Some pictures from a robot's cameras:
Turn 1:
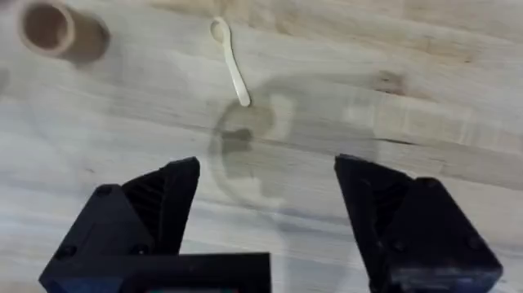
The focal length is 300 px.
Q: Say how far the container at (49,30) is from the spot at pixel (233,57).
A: 20.3 cm
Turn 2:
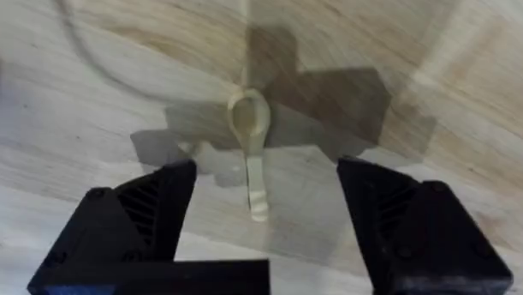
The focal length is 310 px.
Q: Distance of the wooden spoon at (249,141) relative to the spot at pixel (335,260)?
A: 16.9 cm
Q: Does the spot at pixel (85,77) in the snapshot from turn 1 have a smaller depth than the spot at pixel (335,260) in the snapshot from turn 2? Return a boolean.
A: false
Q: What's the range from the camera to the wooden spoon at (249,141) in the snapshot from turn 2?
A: 19.7 cm
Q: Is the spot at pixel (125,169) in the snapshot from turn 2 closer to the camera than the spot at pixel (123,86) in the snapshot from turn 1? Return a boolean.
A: true
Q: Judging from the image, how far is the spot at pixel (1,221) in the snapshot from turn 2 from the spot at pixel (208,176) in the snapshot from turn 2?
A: 16.3 cm
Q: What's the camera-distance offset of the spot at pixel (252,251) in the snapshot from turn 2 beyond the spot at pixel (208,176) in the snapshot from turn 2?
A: 6.4 cm
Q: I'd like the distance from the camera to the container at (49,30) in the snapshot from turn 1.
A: 32.8 cm
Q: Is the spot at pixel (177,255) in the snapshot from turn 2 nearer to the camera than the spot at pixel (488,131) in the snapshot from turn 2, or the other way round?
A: the spot at pixel (488,131) in the snapshot from turn 2
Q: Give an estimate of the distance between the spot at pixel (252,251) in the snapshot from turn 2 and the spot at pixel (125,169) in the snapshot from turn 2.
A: 13.4 cm
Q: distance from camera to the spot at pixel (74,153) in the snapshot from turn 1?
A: 36.9 cm
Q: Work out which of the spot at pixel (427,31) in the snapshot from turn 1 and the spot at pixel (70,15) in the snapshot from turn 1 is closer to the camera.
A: the spot at pixel (70,15) in the snapshot from turn 1
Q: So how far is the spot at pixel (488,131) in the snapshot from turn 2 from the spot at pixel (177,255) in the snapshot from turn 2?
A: 25.8 cm
